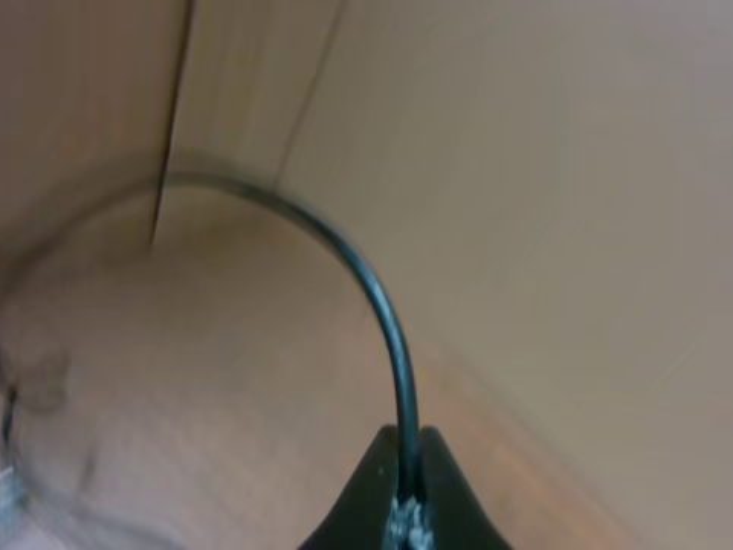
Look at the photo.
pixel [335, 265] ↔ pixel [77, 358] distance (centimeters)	20
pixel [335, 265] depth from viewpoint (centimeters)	43
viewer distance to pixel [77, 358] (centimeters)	30
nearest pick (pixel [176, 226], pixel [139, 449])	pixel [139, 449]
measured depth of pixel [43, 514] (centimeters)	24
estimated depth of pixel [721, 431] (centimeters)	29
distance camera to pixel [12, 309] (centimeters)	30
